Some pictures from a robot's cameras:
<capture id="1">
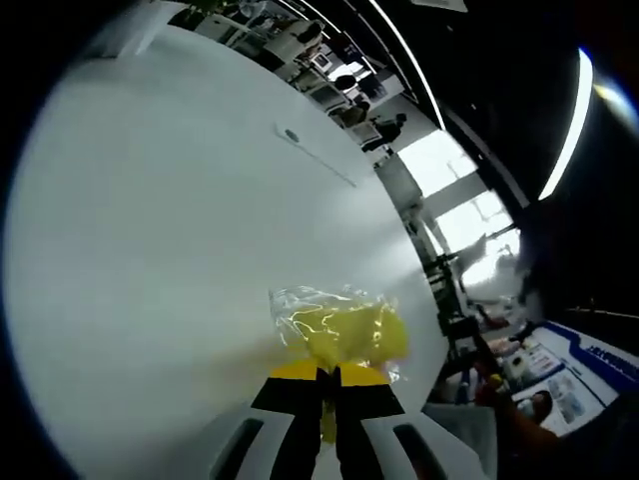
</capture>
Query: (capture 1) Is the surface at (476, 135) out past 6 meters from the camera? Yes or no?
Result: No.
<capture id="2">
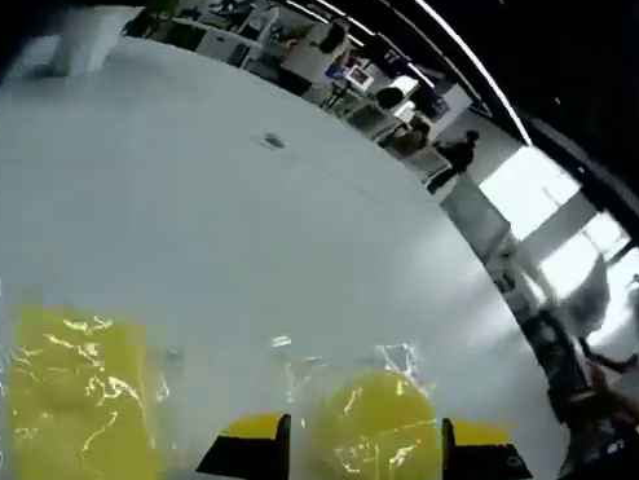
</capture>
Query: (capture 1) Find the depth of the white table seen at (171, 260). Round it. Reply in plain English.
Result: Maybe 0.12 meters.
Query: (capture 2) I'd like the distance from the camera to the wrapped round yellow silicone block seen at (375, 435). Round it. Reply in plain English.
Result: Approximately 0.11 meters.
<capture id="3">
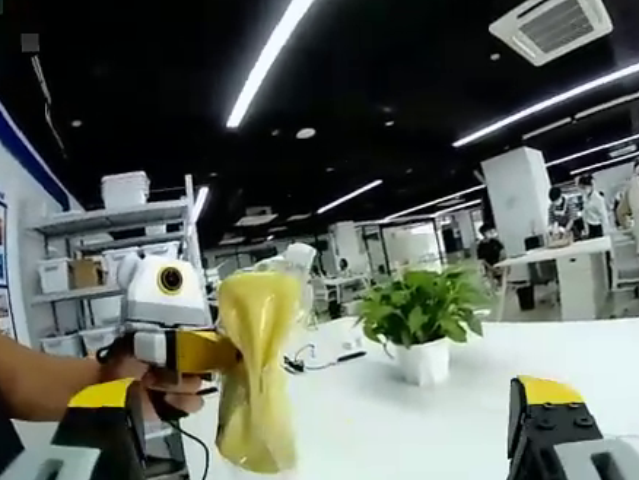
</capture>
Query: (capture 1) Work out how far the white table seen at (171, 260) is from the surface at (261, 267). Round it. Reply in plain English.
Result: About 0.09 meters, straight-line.
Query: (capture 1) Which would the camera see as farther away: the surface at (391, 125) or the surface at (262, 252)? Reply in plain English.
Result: That would be the surface at (391, 125).
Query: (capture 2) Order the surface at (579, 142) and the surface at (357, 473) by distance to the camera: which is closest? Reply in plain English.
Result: The surface at (357, 473) is nearer.
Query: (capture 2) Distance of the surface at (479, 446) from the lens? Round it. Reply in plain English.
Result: I'd say 0.06 meters.
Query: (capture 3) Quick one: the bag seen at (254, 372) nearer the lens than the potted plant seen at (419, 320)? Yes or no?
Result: Yes.
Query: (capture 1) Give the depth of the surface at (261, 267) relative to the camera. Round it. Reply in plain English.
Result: Roughly 0.19 meters from the viewpoint.
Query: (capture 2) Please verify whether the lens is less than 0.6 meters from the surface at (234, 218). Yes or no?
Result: Yes.
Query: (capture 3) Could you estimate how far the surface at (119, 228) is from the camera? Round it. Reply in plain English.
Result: 2.34 meters or so.
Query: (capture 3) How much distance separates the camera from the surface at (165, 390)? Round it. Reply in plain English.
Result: 0.23 meters from the camera.
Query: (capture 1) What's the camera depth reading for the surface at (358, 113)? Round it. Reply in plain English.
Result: Approximately 2.49 meters.
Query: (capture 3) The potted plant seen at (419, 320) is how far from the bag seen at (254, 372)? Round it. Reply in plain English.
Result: Roughly 0.63 meters in a straight line.
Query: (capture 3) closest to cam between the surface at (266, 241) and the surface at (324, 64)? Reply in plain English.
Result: The surface at (324, 64) is the nearer one.
